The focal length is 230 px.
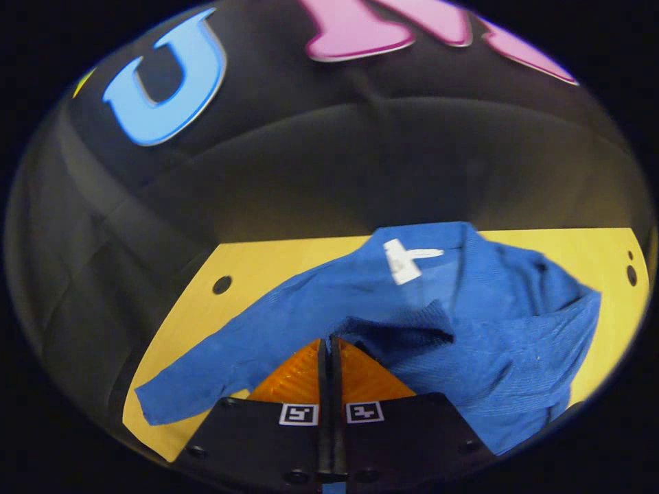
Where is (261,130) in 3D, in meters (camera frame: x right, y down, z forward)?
(-0.096, -0.188, 0.260)

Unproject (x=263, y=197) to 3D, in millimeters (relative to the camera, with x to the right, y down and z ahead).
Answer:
(-121, -104, 380)

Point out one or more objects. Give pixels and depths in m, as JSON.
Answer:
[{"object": "yellow table", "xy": [269, 261], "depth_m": 0.449}, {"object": "blue long-sleeved garment", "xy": [502, 329], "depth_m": 0.178}]

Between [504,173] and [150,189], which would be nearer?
[504,173]

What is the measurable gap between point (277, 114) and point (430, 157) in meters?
0.209

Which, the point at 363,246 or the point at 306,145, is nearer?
the point at 306,145

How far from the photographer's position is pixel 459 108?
167 millimetres

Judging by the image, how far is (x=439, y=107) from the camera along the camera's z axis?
0.177 m

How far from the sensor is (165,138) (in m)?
0.263

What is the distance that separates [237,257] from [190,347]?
0.265 m

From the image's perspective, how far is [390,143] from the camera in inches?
9.53

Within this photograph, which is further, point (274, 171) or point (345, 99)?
point (274, 171)

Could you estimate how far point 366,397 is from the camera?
7.0 centimetres

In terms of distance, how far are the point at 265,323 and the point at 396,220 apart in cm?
28.9

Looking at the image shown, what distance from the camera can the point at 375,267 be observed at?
34.1 centimetres

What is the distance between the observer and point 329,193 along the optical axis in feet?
1.121

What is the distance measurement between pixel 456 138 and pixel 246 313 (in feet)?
1.421

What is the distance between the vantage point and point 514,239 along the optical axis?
0.279m
